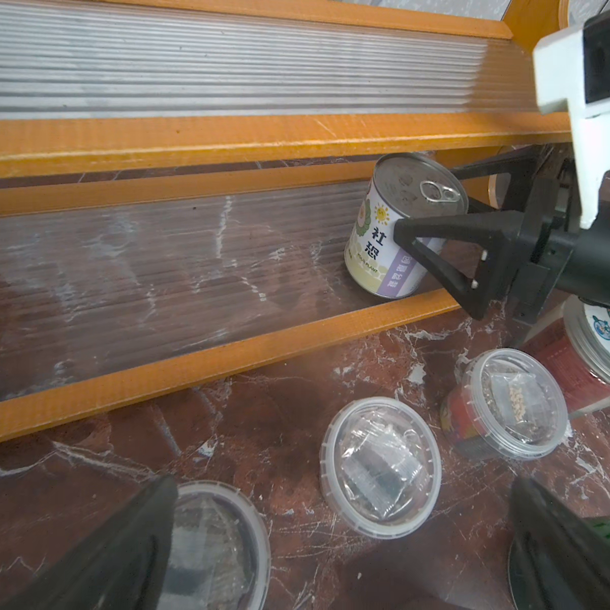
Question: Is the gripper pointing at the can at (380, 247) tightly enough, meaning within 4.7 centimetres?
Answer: yes

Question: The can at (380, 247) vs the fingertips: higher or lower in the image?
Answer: higher

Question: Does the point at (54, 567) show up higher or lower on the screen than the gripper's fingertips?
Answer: lower

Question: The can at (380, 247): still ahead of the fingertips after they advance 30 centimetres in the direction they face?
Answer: no

